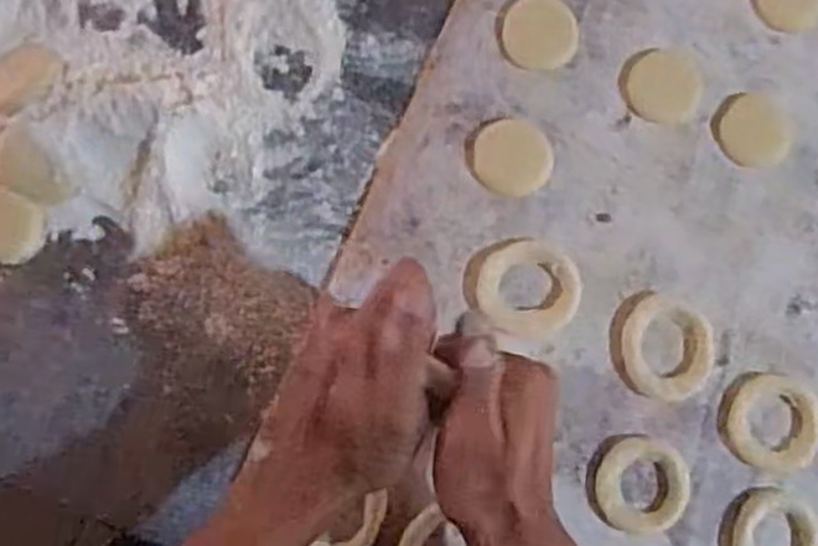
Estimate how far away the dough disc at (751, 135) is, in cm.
55.4
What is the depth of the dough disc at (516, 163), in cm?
53.3
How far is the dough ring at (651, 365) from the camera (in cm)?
53.2
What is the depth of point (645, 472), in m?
0.513
